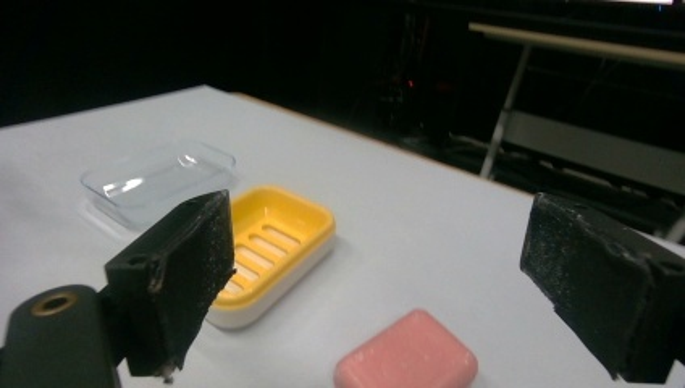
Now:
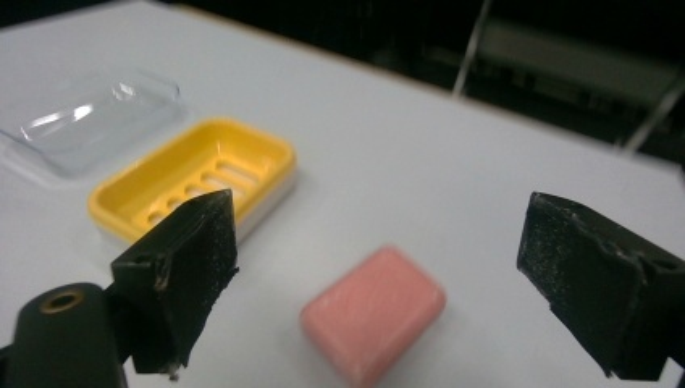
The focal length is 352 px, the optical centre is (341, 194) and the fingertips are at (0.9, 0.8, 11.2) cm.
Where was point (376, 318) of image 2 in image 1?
[409, 375]
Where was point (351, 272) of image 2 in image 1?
[385, 330]
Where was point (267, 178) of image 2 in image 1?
[308, 240]
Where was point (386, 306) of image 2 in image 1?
[419, 364]
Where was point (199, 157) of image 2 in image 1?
[248, 219]
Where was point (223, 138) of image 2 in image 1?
[270, 204]
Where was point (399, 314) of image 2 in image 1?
[432, 373]
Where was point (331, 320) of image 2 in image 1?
[366, 375]
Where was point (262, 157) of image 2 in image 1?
[305, 222]
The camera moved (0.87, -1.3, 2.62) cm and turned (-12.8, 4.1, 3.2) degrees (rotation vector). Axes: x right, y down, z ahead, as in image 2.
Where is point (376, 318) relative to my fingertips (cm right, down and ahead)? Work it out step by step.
In image 1: (409, 375)
Lens distortion: small
Without the rotation = (409, 375) rotated by (12.8, -4.1, -3.2) degrees = (386, 280)
Shift in y = 280 - 318 = -38 px
Pixels from centre = 280 - 194 = 86 px
Depth = (focal length × move down - pixels from centre × move ahead) / shift = (352 × (-1.3) - 86 × 2.62) / (-38) = (-457.6 - 225.32) / (-38) = -682.92 / (-38) = 18.0 cm
Right of the camera = (x - centre x) × depth / focal length = (376 - 341) × 18.0 / 352 = 1.8 cm
Down from the camera = (y - centre y) × depth / focal length = (318 - 194) × 18.0 / 352 = 6.3 cm
From the fingertips = (right, down, depth) - fingertips = (1.8, 6.3, 18.0) - (0.9, 0.8, 11.2) = (0.9, 5.5, 6.8) cm
Would the fingertips close on that exact spot? no
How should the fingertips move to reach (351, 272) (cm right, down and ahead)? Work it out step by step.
In image 1: (385, 330)
Lens distortion: small
Without the rotation = (385, 330) rotated by (12.8, -4.1, -3.2) degrees = (363, 243)
Shift in y = 243 - 272 = -29 px
Pixels from centre = 243 - 194 = 49 px
Depth = (focal length × move down - pixels from centre × move ahead) / shift = (352 × (-1.3) - 49 × 2.62) / (-29) = (-457.6 - 128.38) / (-29) = -585.98 / (-29) = 20.2 cm
Right of the camera = (x - centre x) × depth / focal length = (351 - 341) × 20.2 / 352 = 0.6 cm
Down from the camera = (y - centre y) × depth / focal length = (272 - 194) × 20.2 / 352 = 4.5 cm
From the fingertips = (right, down, depth) - fingertips = (0.6, 4.5, 20.2) - (0.9, 0.8, 11.2) = (-0.3, 3.7, 9.0) cm
Would the fingertips close on that exact spot? no
